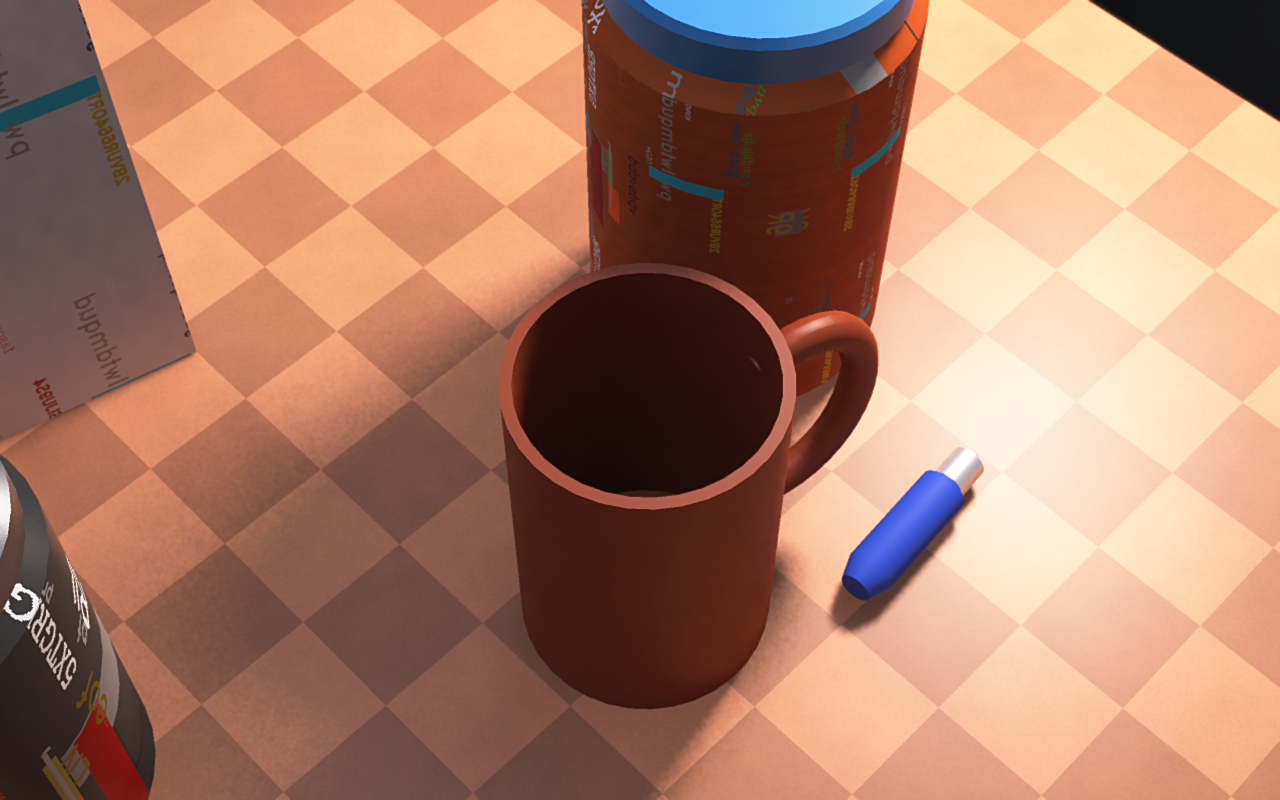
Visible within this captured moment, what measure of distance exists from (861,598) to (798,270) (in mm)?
92

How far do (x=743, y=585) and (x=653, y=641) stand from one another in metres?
0.027

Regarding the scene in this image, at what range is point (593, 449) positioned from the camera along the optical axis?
50.9cm

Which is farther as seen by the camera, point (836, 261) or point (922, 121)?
point (922, 121)

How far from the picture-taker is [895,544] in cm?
51.2

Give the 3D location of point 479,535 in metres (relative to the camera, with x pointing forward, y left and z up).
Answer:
(0.529, 0.045, -0.038)

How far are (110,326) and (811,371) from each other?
20.1cm

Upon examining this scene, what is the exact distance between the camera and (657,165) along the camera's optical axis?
0.469 meters

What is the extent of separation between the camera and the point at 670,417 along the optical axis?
500 millimetres

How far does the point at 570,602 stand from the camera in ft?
1.514

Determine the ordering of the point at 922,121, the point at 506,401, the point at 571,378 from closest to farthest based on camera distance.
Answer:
the point at 506,401
the point at 571,378
the point at 922,121

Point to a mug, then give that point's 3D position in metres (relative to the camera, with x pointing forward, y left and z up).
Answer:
(654, 426), at (0.505, -0.004, -0.007)

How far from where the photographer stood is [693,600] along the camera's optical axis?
0.453 metres

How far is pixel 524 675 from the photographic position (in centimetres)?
50.5

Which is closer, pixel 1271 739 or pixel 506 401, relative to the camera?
pixel 506 401

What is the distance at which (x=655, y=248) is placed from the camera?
1.631 ft

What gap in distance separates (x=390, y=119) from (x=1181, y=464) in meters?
0.273

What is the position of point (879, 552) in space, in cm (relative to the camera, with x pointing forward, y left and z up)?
(51.0, -6.5, -4.1)
